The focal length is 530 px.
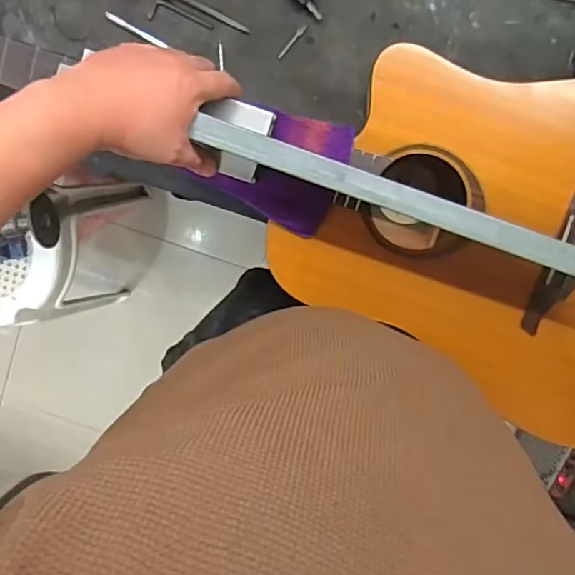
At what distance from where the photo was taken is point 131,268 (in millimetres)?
1511

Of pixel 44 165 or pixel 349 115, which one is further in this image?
pixel 349 115

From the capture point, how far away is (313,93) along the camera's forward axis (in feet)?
2.127

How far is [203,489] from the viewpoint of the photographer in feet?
0.684

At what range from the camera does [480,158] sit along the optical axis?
535mm

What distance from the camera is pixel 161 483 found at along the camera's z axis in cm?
20.6

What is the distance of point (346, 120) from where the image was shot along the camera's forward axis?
65.6 cm

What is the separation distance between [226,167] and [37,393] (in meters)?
1.306

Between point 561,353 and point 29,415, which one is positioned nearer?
point 561,353

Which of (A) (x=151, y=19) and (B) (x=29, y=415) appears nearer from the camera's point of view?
(A) (x=151, y=19)

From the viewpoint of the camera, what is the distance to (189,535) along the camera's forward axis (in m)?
0.192

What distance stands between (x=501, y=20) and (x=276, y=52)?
27.1cm

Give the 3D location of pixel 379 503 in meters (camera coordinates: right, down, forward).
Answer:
(0.040, 0.093, 0.237)

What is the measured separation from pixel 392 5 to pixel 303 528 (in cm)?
60.6

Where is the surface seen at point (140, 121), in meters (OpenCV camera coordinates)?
(-0.123, -0.141, 0.441)

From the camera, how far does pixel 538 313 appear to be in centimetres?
54.8

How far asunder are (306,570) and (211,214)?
1333 millimetres

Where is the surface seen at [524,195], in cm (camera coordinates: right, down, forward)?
(24.1, -9.6, 53.3)

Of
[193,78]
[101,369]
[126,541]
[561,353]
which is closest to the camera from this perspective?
[126,541]

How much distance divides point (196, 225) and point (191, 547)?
1.336 meters

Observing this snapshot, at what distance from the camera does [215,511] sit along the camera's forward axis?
202 mm

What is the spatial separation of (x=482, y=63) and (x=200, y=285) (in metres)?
1.065

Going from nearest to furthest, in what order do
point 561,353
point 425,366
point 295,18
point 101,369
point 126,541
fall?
point 126,541 < point 425,366 < point 561,353 < point 295,18 < point 101,369
